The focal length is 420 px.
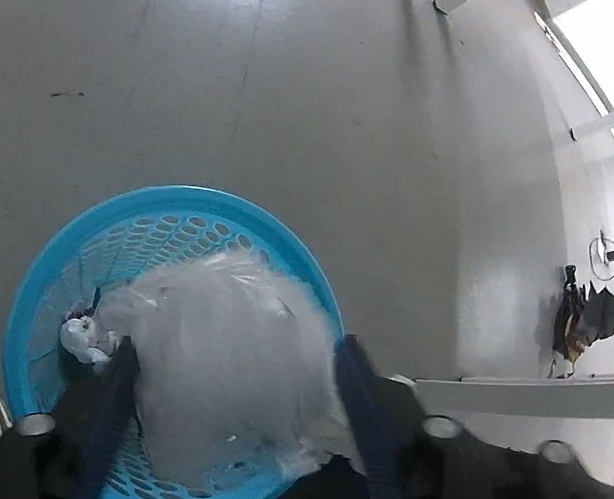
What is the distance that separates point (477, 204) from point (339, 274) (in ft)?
1.552

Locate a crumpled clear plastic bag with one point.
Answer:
(232, 339)

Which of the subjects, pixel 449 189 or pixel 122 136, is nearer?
pixel 122 136

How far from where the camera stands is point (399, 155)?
0.811 metres

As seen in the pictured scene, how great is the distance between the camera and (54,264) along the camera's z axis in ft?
0.809

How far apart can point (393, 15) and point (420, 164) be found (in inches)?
16.11

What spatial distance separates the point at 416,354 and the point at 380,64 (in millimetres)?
594

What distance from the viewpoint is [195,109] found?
22.86 inches

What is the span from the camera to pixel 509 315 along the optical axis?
958 mm

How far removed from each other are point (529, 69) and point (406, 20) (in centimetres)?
81.9

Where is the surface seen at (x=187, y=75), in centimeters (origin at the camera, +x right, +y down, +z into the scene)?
(-17.4, -26.5, 58.3)

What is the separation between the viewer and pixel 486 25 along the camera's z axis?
1269mm

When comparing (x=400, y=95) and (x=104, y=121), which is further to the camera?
(x=400, y=95)

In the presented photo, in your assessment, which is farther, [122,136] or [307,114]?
[307,114]

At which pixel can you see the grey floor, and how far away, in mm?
(163, 29), 573 mm

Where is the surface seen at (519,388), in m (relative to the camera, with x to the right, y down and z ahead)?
(0.323, 0.201, 0.548)

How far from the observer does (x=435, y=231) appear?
830 mm

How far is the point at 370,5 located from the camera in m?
0.880

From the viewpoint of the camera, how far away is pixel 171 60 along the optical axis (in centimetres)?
57.2
